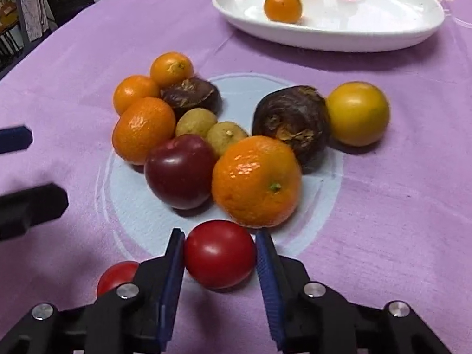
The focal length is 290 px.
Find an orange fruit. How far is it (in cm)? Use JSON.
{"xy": [256, 178], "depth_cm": 11.8}
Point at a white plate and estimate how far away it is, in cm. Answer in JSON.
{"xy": [393, 15], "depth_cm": 24.1}
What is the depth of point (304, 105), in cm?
13.6
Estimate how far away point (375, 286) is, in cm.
10.6
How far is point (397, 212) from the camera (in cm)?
12.4
